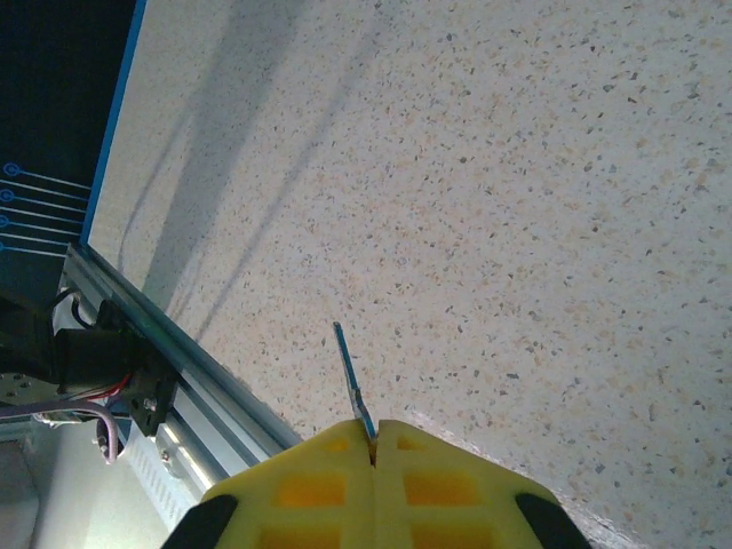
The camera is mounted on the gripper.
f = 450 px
Query: What's the camera depth reading for the spot at (259, 246) in mm?
Result: That's 345 mm.
Query: What's the camera depth reading for the spot at (146, 506) in mm?
Result: That's 414 mm.
Query: What's the camera depth reading for the spot at (631, 208) in mm?
Result: That's 178 mm.
